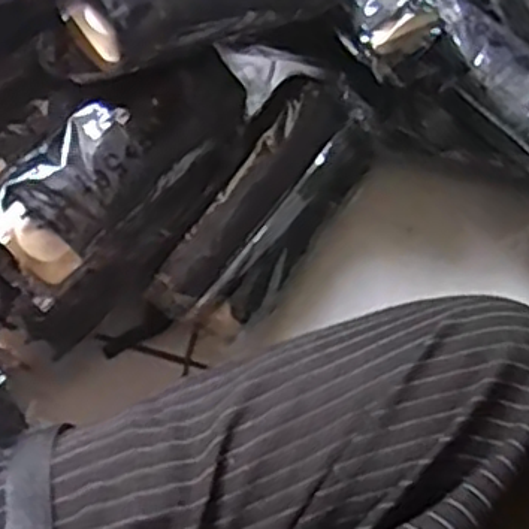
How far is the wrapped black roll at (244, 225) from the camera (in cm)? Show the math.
Edge pixels: (339, 92), (179, 321)
True size ≈ 18.9 cm
Size in the image = sqrt((339 - 179)^2 + (321 - 92)^2) = 279 px
Focal length ≈ 850 px
Depth = focal length * true size / size in the image = 850 * 18.9 / 279 = 57.6 cm
